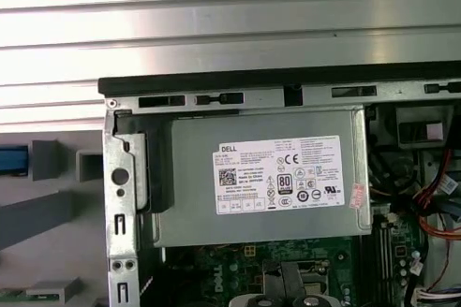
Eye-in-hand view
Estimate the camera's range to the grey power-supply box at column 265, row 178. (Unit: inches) Approximately 8.8in
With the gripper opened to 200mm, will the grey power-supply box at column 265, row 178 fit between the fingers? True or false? True
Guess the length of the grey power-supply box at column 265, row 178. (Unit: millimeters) Approximately 116mm
